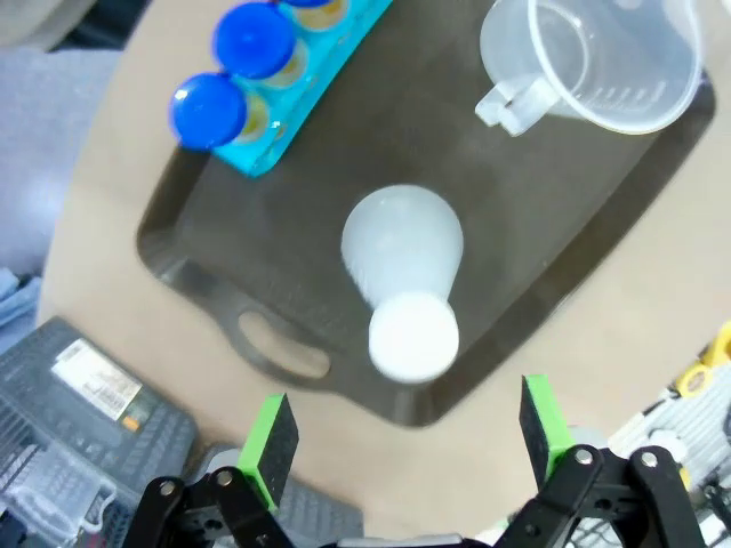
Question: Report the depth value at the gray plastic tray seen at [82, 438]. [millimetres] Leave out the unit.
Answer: 273

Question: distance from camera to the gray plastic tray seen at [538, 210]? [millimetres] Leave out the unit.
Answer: 284

